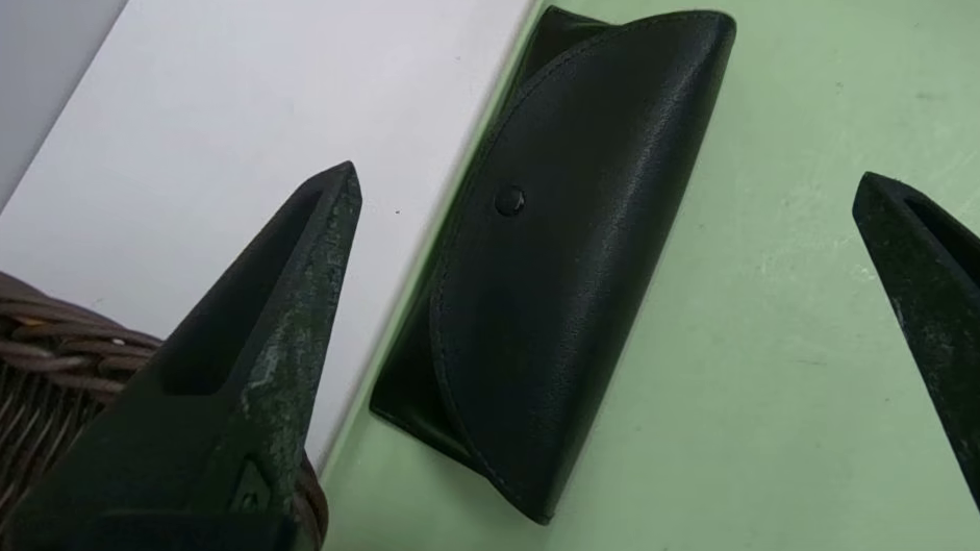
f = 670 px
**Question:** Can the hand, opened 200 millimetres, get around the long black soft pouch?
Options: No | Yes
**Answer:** Yes

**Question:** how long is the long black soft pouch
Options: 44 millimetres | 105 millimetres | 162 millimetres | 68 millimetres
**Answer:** 162 millimetres

